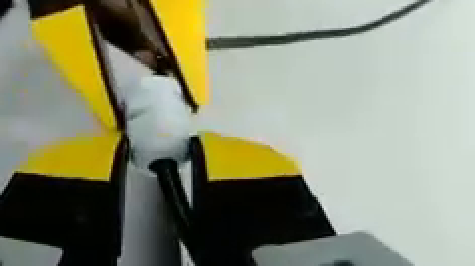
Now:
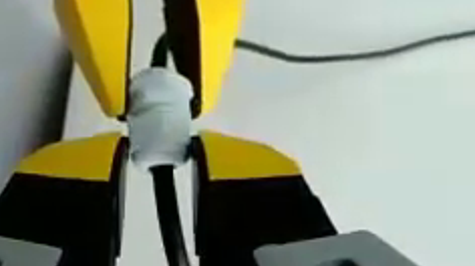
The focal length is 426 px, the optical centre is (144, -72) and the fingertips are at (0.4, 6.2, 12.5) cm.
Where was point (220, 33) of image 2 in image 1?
[185, 25]
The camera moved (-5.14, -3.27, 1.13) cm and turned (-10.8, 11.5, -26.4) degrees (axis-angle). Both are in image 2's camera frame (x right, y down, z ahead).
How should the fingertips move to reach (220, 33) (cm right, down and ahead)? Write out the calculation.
Same point in image 1: (185, 25)
Lens distortion: small
With the camera's turn undone = (185, 25) rotated by (10.8, -11.5, 26.4) degrees = (73, -65)
Shift in x = 73 - 220 = -147 px
Pixels from centre = 73 - 144 = -71 px
Depth = (focal length * move right - pixels from centre * move ahead) / shift = (426 * (-5.14) - (-71) * 1.13) / (-147) = (-2189.64 - (-80.23)) / (-147) = -2109.41 / (-147) = 14.3 cm
Right of the camera = (x - centre x) * depth / focal length = (220 - 144) * 14.3 / 426 = 2.6 cm
Down from the camera = (y - centre y) * depth / focal length = (33 - (-72)) * 14.3 / 426 = 3.5 cm
Offset = (right, down, depth) - fingertips = (2.6, 3.5, 14.3) - (0.4, 6.2, 12.5) = (2.2, -2.7, 1.8) cm
Between the fingers? no
